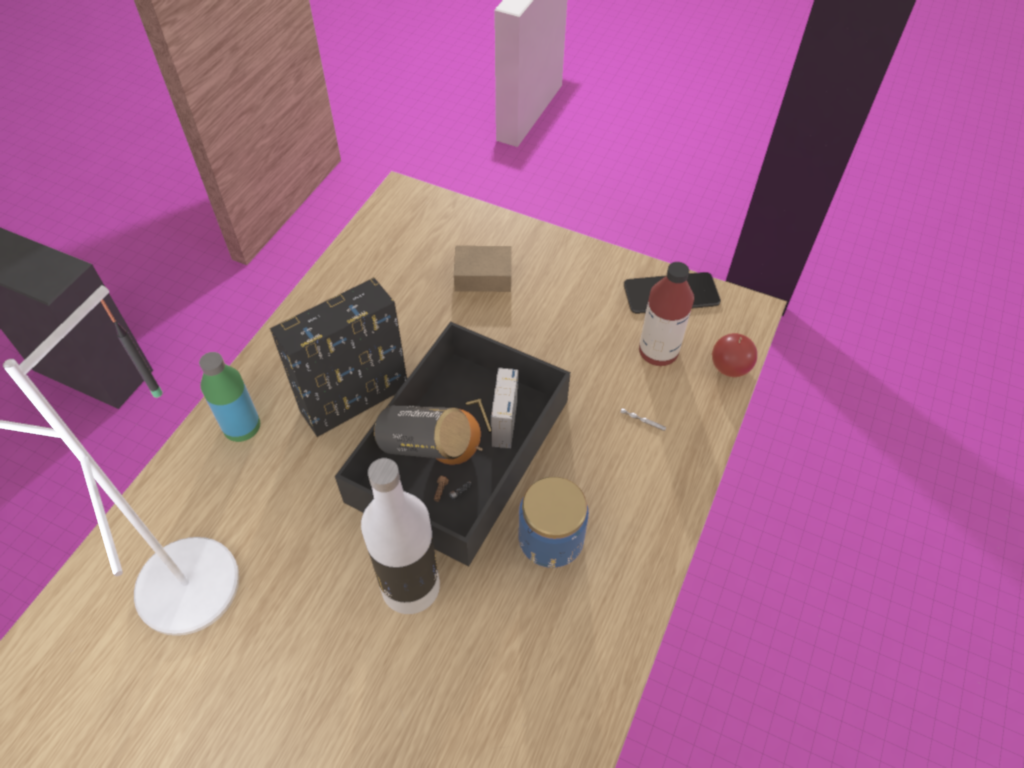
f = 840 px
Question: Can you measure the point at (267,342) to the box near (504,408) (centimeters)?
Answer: 42.4

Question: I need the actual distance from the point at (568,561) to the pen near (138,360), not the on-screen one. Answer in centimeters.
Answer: 57.9

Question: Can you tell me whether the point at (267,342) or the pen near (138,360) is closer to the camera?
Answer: pen near (138,360)

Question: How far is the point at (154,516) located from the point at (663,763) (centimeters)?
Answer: 118.0

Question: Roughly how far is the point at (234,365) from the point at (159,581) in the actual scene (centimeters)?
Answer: 35.8

